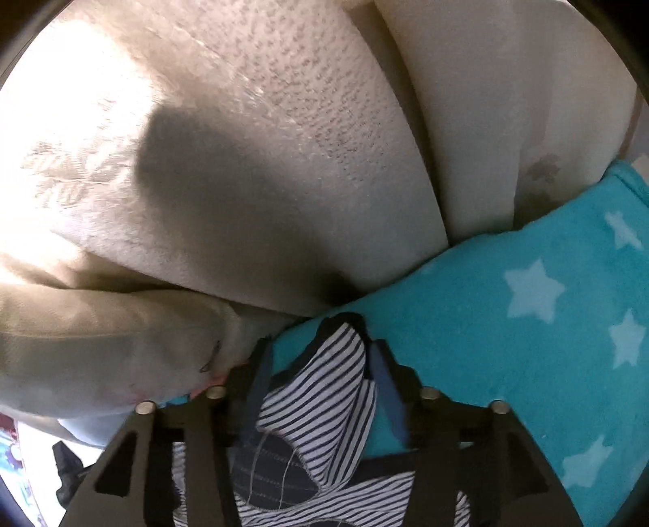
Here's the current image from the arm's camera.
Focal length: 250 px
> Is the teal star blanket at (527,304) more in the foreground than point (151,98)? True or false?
false
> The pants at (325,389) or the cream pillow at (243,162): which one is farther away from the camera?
the pants
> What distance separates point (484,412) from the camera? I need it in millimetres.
approx. 60 millimetres
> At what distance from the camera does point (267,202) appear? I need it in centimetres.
approx. 12.0 centimetres
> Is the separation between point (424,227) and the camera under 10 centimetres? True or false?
false
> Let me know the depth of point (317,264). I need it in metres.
approx. 0.184 metres
